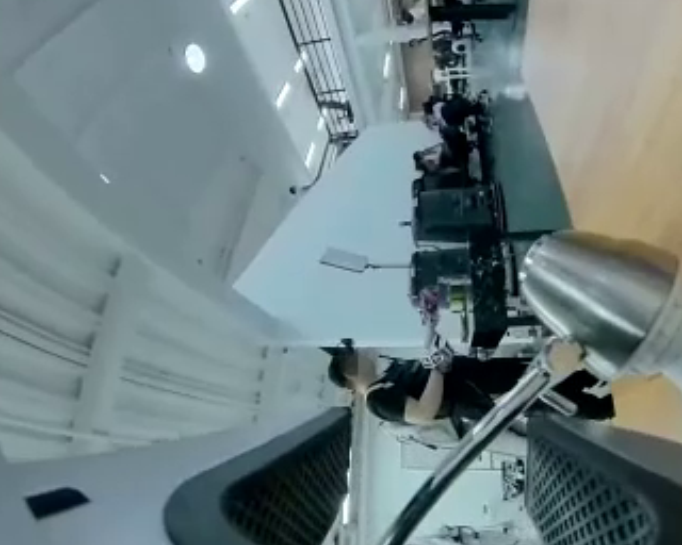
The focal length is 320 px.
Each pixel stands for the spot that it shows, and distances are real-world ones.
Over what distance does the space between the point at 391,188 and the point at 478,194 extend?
1.335 meters

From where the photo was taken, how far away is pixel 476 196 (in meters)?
3.557

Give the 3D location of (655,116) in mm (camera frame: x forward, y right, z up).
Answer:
(180, 269, 146)

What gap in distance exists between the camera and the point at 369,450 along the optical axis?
5030mm

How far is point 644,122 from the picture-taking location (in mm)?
198

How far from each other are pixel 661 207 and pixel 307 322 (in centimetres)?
334.0

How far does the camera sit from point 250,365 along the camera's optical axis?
3338 mm

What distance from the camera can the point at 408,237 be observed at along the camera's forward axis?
12.966 ft

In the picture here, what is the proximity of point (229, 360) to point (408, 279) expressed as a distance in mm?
1919

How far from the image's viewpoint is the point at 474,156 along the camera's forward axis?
13.335 feet

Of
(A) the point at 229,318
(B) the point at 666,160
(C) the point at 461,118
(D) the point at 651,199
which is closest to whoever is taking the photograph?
(B) the point at 666,160

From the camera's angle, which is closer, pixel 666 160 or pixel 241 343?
pixel 666 160

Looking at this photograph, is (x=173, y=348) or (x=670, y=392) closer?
(x=670, y=392)

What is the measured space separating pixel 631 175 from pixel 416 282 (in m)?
3.019

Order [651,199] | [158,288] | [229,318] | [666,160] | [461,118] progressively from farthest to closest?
1. [461,118]
2. [229,318]
3. [158,288]
4. [651,199]
5. [666,160]

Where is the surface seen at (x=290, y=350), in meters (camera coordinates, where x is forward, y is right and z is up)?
(3.981, -0.622, -0.933)

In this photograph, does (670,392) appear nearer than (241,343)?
Yes

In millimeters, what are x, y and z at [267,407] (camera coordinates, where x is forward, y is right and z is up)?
(3418, -825, -1423)

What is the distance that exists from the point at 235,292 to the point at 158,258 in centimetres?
83.6

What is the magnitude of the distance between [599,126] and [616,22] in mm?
127

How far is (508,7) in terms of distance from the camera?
1.811m

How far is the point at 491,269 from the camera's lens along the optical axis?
1387 mm

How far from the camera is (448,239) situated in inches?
145.01
